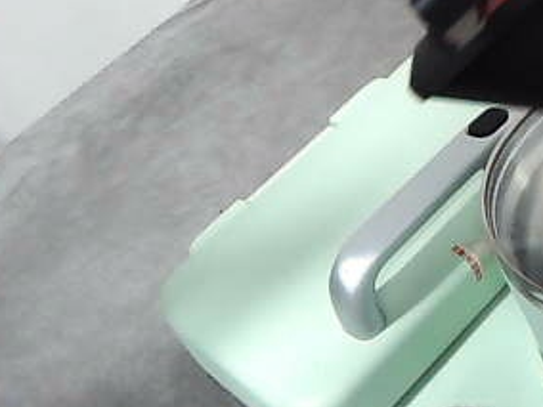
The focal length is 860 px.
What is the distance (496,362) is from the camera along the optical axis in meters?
0.399

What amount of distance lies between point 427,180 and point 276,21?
1.652 feet

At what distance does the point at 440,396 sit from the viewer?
399 mm

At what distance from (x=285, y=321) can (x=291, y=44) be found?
17.43 inches

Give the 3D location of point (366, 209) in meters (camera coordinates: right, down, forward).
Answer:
(0.052, 0.003, 0.471)

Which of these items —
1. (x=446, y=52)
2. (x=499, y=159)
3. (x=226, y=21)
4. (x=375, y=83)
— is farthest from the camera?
(x=226, y=21)

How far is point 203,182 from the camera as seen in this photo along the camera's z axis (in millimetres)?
727

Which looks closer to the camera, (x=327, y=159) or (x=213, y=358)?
(x=213, y=358)

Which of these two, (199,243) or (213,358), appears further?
(199,243)

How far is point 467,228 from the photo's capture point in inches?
16.40

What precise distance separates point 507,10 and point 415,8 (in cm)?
2.9

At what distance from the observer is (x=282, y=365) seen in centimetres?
41.8

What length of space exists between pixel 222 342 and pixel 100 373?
0.191m

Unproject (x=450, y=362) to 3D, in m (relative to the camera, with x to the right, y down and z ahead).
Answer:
(0.087, 0.078, 0.411)

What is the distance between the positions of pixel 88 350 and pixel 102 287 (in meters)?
0.062

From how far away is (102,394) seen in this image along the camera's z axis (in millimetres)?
595

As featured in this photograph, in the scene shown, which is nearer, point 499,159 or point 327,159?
point 499,159

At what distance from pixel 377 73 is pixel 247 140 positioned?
12.4cm

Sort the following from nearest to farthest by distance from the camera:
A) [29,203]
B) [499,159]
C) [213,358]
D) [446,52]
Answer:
[446,52] < [499,159] < [213,358] < [29,203]

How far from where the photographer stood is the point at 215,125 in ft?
2.565

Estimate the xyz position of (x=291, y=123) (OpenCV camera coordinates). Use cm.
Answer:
(1.7, -6.7, 73.1)

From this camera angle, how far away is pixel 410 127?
507 millimetres

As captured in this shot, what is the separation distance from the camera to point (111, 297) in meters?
0.669
